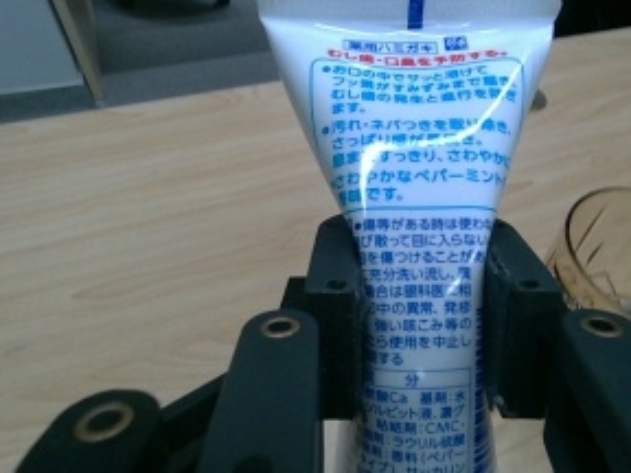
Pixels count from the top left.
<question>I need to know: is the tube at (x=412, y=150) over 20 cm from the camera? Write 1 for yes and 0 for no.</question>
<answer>0</answer>
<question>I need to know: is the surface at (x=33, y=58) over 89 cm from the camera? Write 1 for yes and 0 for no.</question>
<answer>1</answer>
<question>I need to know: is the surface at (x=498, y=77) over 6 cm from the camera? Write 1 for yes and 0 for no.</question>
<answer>1</answer>
